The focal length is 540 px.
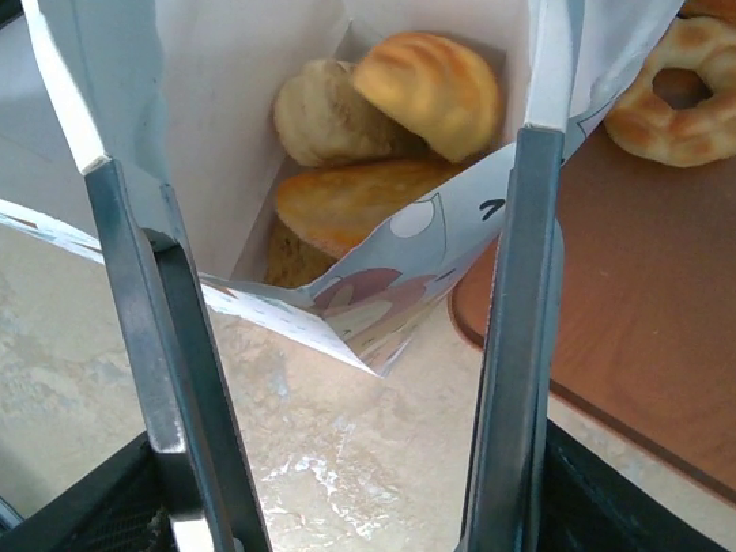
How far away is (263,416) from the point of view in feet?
1.184

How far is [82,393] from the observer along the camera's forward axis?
0.379m

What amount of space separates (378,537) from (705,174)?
1.032 feet

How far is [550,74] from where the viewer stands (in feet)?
0.289

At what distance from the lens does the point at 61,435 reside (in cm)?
37.5

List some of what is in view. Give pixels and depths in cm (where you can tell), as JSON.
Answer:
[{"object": "ring-shaped bagel", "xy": [683, 101]}, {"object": "golden roll", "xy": [431, 87]}, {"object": "paler bun", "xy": [320, 114], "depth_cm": 28.8}, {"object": "brown board", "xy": [642, 332], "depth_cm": 34.0}]

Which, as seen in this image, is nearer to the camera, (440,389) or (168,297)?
(168,297)

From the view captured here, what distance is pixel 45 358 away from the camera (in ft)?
1.275

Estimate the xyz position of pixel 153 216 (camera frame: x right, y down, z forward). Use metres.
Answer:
(-0.037, -0.010, 0.089)

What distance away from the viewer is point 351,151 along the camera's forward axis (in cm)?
29.2

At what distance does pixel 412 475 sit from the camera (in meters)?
0.343

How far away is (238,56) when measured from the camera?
10.62 inches

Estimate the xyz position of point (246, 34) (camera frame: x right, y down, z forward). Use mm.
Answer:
(-62, -125, 268)

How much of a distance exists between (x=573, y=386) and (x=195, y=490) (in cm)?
30.7

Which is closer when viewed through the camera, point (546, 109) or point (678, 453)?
point (546, 109)

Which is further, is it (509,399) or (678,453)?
(678,453)
